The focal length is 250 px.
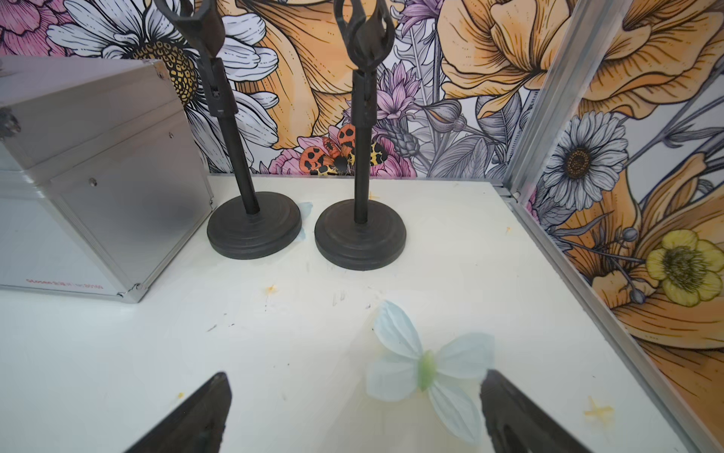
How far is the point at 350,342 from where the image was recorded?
219 millimetres

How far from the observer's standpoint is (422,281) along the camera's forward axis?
0.886 ft

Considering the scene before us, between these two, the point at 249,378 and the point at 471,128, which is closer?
the point at 249,378

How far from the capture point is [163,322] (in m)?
0.229

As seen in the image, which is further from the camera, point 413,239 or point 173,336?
point 413,239

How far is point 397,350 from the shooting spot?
215mm

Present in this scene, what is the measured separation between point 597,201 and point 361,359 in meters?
0.360

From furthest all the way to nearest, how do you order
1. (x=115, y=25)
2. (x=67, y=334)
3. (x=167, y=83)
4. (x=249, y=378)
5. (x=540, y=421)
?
(x=115, y=25) → (x=167, y=83) → (x=67, y=334) → (x=249, y=378) → (x=540, y=421)

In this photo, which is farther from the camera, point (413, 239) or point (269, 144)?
point (269, 144)

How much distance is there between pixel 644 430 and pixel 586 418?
0.037 meters

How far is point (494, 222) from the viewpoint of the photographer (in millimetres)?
344

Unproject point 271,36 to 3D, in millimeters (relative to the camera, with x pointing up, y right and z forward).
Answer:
(249, -112, 338)

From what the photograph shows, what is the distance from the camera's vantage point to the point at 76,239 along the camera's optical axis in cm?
19.3

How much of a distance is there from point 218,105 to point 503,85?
390 mm

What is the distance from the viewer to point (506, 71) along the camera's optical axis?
0.369m

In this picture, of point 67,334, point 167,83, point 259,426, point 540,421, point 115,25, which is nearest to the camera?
point 540,421

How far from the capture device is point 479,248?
30.7 cm

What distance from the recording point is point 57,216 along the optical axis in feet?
0.586

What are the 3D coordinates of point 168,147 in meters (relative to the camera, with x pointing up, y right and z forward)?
(0.087, -0.194, 0.263)

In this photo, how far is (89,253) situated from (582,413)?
0.392 meters

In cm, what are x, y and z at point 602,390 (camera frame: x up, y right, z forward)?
(-11.1, 19.2, 19.6)

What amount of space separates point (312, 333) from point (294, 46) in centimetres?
34.5

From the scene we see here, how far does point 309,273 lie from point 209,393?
196 millimetres
